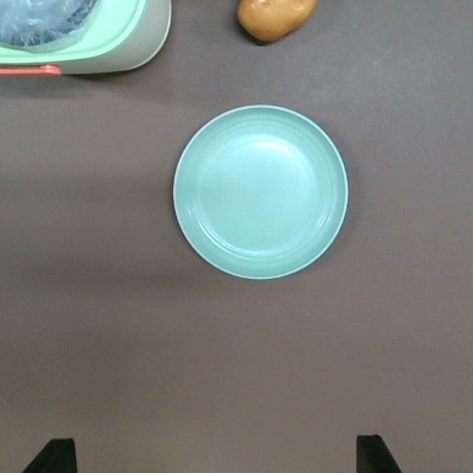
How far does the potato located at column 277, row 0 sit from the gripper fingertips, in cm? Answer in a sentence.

The distance from the fingertips to the potato located at column 277, row 0 is 43.2 centimetres.

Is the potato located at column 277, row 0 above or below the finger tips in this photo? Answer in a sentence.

In the photo, the potato located at column 277, row 0 is above the finger tips.

